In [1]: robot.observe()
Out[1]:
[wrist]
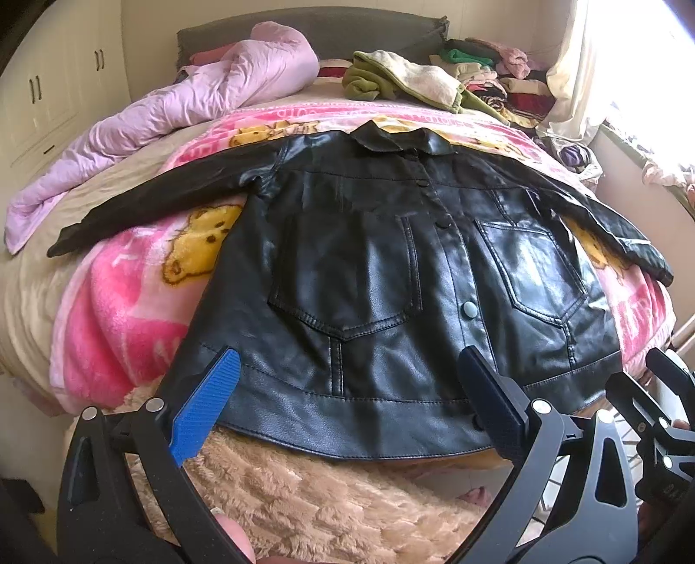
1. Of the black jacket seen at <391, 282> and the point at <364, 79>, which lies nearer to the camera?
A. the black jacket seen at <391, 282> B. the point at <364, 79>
A. the black jacket seen at <391, 282>
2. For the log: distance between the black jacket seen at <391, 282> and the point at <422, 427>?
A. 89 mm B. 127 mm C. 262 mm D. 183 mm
B. 127 mm
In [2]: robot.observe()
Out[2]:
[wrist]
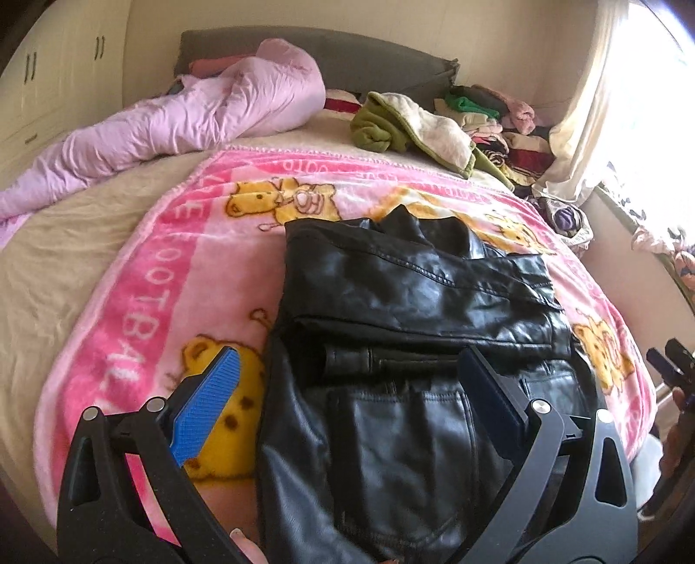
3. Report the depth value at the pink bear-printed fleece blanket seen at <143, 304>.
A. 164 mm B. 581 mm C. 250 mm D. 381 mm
C. 250 mm
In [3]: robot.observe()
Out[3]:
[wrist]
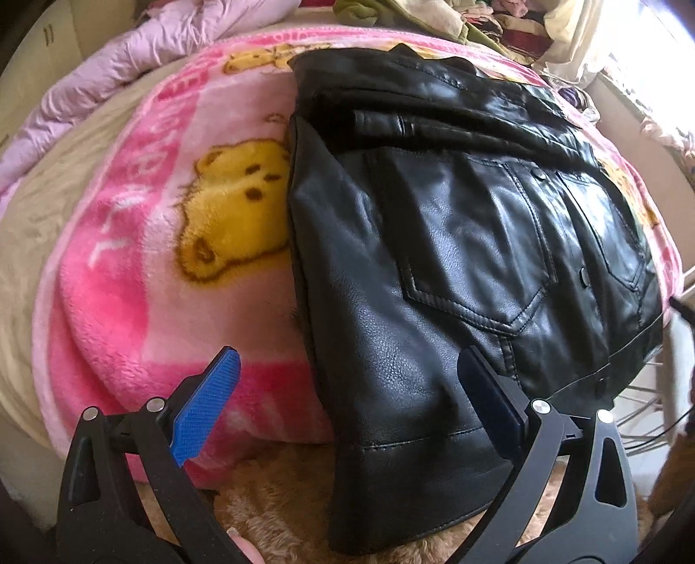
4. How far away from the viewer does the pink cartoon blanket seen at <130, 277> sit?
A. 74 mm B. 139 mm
B. 139 mm
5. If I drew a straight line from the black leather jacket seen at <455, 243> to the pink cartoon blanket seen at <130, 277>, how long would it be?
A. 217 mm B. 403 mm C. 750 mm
A. 217 mm
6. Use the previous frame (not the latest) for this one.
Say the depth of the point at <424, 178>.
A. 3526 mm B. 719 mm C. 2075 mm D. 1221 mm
B. 719 mm
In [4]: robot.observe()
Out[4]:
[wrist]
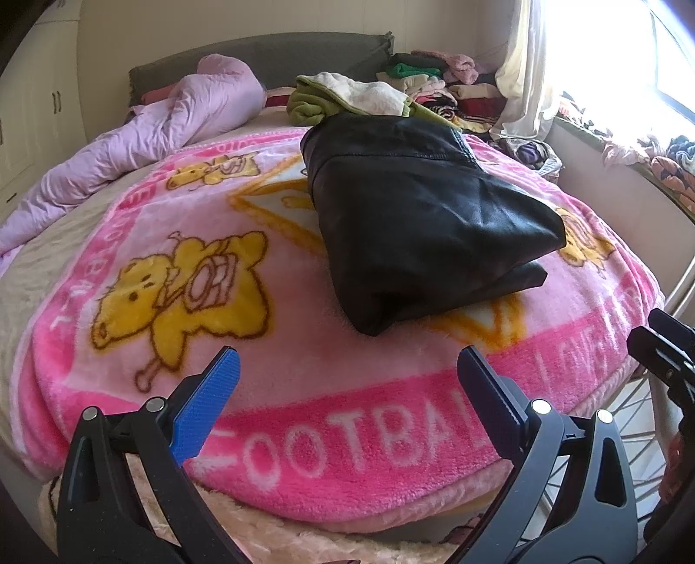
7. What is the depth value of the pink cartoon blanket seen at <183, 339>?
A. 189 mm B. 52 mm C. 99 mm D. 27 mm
A. 189 mm
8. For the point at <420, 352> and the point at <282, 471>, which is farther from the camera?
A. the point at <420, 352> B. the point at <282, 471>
A. the point at <420, 352>
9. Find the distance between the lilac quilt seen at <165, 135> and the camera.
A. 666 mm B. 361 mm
A. 666 mm
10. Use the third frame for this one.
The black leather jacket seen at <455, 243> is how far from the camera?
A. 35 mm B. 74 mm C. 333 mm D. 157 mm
D. 157 mm
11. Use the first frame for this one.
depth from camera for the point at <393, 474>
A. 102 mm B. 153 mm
B. 153 mm
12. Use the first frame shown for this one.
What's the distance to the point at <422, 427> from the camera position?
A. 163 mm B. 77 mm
A. 163 mm
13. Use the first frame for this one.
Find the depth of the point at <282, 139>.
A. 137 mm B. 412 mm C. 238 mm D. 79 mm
B. 412 mm
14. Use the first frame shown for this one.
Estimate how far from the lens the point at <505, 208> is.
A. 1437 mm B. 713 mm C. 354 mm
C. 354 mm
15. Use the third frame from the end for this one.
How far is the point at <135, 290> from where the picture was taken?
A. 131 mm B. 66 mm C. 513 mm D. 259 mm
D. 259 mm
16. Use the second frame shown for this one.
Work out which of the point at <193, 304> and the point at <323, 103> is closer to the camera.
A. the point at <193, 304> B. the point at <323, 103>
A. the point at <193, 304>
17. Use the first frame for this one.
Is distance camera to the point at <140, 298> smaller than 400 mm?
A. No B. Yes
B. Yes
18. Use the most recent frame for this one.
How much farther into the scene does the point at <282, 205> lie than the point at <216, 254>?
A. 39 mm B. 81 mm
B. 81 mm
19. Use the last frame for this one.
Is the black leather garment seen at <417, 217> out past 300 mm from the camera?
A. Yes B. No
B. No
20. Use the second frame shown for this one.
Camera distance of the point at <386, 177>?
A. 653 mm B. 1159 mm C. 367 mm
A. 653 mm
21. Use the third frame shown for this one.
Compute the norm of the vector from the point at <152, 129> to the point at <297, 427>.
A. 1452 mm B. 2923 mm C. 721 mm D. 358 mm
D. 358 mm
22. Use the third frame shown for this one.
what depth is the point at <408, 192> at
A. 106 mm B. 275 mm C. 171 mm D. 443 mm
C. 171 mm
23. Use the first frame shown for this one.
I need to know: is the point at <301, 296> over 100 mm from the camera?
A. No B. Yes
B. Yes
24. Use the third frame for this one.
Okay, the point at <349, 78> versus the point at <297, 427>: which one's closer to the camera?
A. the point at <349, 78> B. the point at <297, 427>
B. the point at <297, 427>
